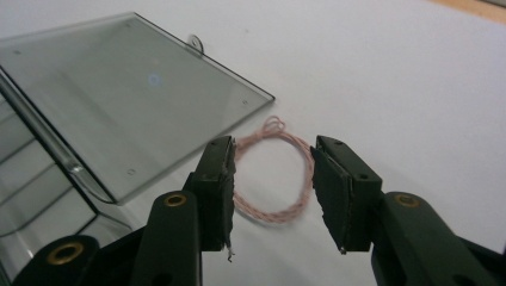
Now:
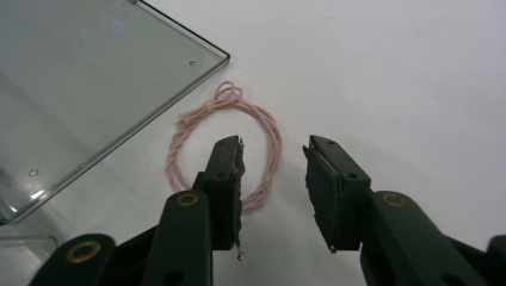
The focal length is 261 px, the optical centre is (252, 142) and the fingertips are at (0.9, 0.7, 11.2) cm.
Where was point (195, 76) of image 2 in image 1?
[246, 112]
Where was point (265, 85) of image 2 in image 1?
[303, 121]
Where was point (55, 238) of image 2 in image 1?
[130, 228]
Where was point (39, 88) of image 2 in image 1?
[123, 115]
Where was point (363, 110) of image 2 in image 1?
[385, 143]
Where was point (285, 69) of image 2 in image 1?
[320, 110]
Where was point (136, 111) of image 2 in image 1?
[198, 136]
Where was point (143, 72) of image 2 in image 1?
[205, 107]
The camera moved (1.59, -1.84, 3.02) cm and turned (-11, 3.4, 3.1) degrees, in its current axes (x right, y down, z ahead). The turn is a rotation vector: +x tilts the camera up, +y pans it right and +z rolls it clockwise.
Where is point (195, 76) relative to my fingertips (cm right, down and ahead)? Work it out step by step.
Same point in image 1: (246, 112)
Lens distortion: small
Without the rotation = (246, 112) rotated by (11, -3.4, -3.1) degrees = (227, 60)
Disparity in x = 227 − 195 = 32 px
Pixels from centre = 227 − 252 = -25 px
Depth = (focal length × move right − pixels from centre × move ahead) / disparity = (261 × 1.59 − (-25) × 3.02) / 32 = (414.99 − (-75.5)) / 32 = 490.49 / 32 = 15.3 cm
Right of the camera = (x − centre x) × depth / focal length = (195 − 252) × 15.3 / 261 = -3.3 cm
Down from the camera = (y − centre y) × depth / focal length = (76 − 142) × 15.3 / 261 = -3.9 cm
From the fingertips = (right, down, depth) − fingertips = (-3.3, -3.9, 15.3) − (0.9, 0.7, 11.2) = (-4.2, -4.6, 4.1) cm
Between the fingers? no
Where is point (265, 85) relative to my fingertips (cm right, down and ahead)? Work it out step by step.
Same point in image 1: (303, 121)
Lens distortion: small
Without the rotation = (303, 121) rotated by (11, -3.4, -3.1) degrees = (286, 67)
Disparity in x = 286 − 265 = 21 px
Pixels from centre = 286 − 252 = 34 px
Depth = (focal length × move right − pixels from centre × move ahead) / disparity = (261 × 1.59 − 34 × 3.02) / 21 = (414.99 − 102.68) / 21 = 312.31 / 21 = 14.9 cm
Right of the camera = (x − centre x) × depth / focal length = (265 − 252) × 14.9 / 261 = 0.7 cm
Down from the camera = (y − centre y) × depth / focal length = (85 − 142) × 14.9 / 261 = -3.3 cm
From the fingertips = (right, down, depth) − fingertips = (0.7, -3.3, 14.9) − (0.9, 0.7, 11.2) = (-0.2, -4.0, 3.7) cm
Between the fingers? no
